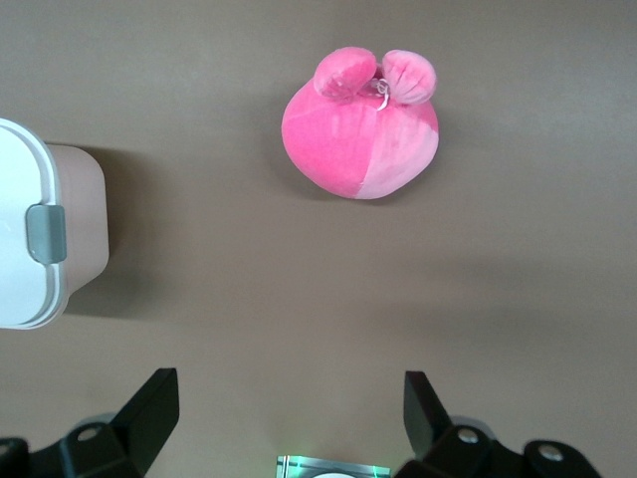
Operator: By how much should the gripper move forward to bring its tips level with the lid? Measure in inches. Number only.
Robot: 10.1
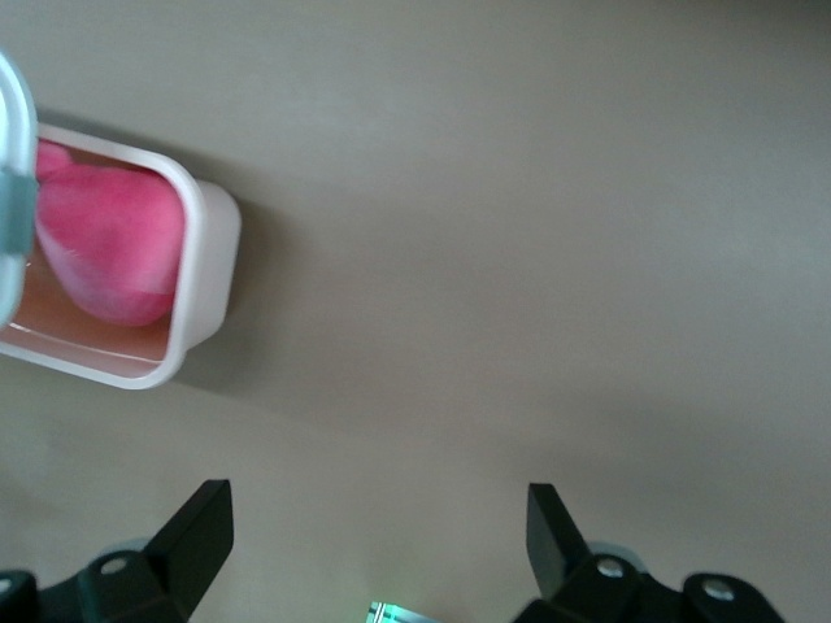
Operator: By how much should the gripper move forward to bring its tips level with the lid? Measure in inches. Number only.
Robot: 8.8
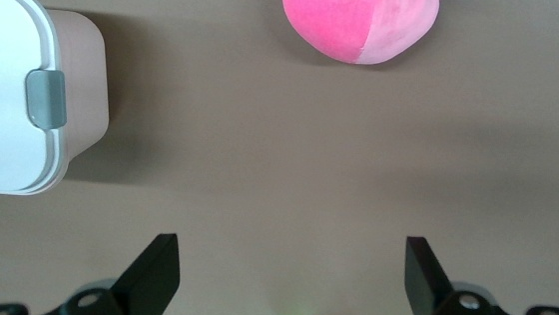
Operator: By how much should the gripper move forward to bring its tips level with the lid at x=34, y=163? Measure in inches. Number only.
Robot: 10.6
